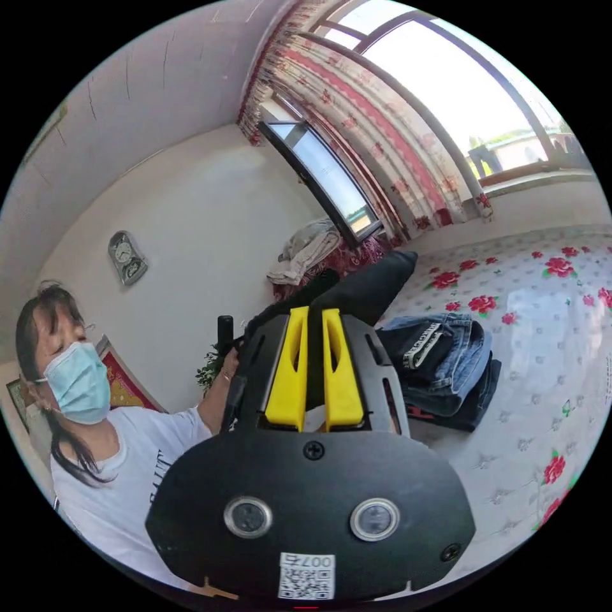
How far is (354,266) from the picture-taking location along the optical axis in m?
1.477

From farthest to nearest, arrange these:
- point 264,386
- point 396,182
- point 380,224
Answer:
1. point 380,224
2. point 396,182
3. point 264,386

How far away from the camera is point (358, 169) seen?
1.268 m

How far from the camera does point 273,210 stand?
1602 millimetres

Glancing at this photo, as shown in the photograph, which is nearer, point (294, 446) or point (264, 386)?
point (294, 446)

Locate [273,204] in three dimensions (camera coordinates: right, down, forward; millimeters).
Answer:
(-308, -1056, 1593)

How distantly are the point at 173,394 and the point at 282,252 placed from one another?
1.879 meters

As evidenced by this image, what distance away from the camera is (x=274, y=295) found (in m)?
1.666

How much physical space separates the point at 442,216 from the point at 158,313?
2.634m

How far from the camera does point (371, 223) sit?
1.570m

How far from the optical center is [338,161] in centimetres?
142.3

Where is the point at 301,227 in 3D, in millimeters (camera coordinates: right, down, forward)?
(-25, -771, 1578)

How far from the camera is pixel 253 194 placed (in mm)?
1527

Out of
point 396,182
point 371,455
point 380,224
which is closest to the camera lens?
point 371,455

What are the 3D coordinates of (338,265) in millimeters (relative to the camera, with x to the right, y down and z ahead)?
(292, -371, 1446)

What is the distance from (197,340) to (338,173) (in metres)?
2.159

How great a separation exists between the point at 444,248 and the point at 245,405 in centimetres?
172.3

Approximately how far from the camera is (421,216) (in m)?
1.161

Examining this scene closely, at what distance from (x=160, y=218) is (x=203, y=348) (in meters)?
1.380

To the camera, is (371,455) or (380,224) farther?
(380,224)

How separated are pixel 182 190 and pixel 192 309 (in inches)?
48.66

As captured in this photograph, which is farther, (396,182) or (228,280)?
(228,280)

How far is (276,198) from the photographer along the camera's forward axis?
1.592 m
